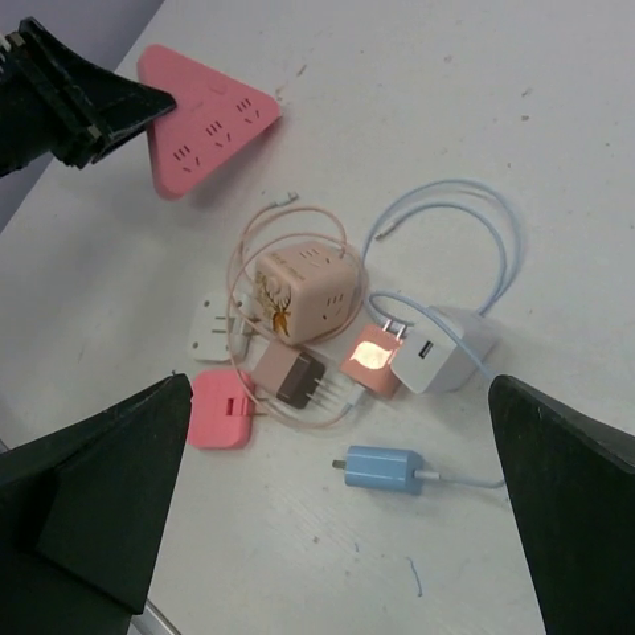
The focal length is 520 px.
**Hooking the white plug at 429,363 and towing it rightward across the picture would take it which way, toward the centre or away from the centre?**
Away from the centre.

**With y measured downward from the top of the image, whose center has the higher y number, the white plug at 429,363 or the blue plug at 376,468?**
The blue plug.

